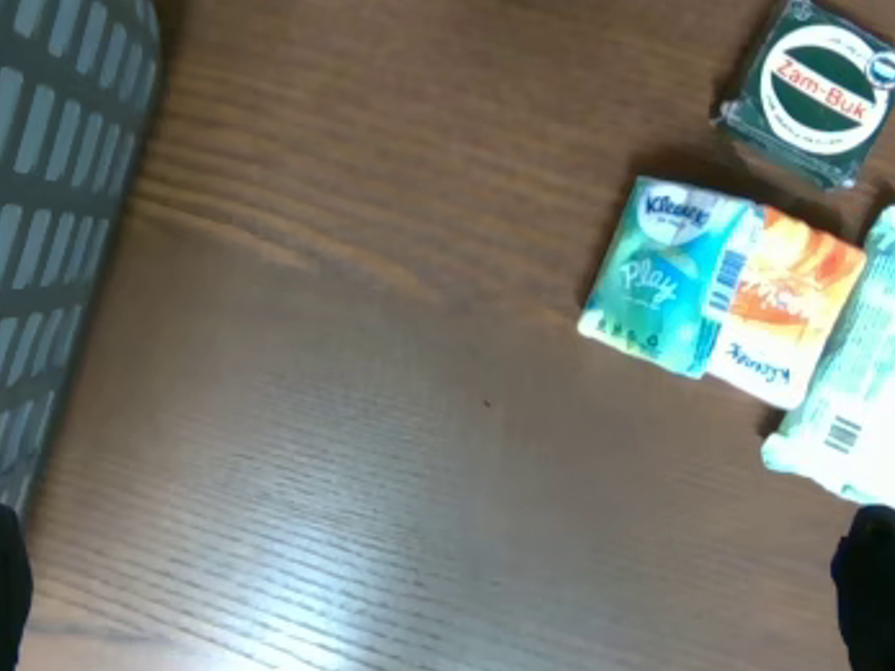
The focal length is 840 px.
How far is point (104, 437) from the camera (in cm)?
38.3
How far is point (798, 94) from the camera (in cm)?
35.8
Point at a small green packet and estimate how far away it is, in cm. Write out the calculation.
Position in the image: (826, 76)
Endpoints: (777, 161), (857, 25)
Size in pixels = sqrt((857 - 777)**2 + (161 - 25)**2) = 158 px
Real size ~ 6.7 cm
Distance = focal length * real size / size in pixels = 840 * 6.7 / 158 = 35.6 cm
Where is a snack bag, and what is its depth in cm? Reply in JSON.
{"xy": [873, 437], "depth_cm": 34.7}
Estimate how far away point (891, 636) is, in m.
0.081
